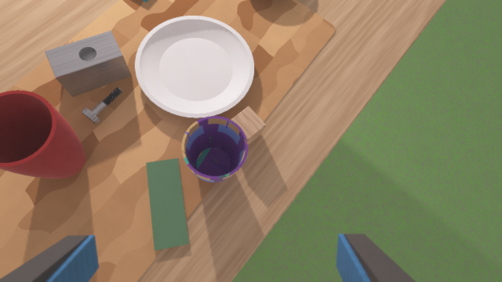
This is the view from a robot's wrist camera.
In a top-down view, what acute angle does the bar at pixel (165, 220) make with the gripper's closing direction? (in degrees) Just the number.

79

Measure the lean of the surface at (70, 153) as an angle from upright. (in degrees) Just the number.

6

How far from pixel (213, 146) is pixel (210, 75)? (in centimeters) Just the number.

8.8

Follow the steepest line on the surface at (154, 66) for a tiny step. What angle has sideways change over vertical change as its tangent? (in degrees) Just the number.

69

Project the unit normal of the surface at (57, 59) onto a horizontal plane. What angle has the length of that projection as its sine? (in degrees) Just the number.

0

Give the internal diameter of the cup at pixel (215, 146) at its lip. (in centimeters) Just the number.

5.2

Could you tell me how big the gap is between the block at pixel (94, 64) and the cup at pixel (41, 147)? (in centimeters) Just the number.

4.2

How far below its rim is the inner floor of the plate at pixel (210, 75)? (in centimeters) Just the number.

1.0

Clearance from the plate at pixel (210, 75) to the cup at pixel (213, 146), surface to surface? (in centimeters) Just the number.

2.9

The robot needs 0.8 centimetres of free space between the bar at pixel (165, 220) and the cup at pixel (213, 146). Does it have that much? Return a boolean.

True

